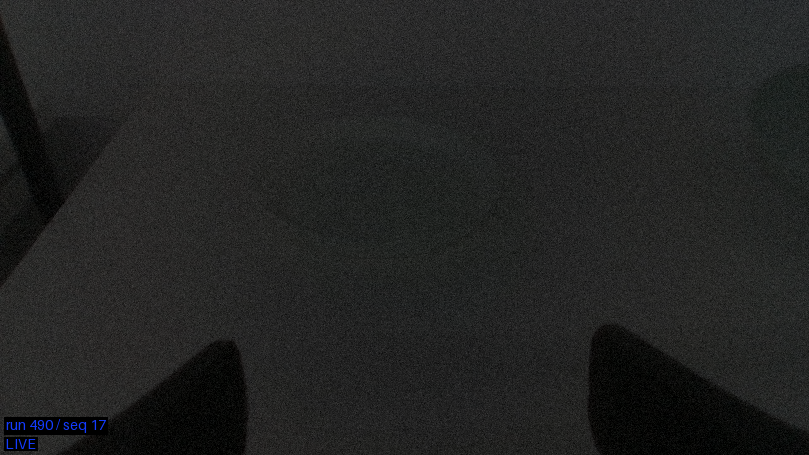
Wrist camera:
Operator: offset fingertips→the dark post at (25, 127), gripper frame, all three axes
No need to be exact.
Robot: left: 249 millimeters, up: 0 millimeters, forward: 271 millimeters
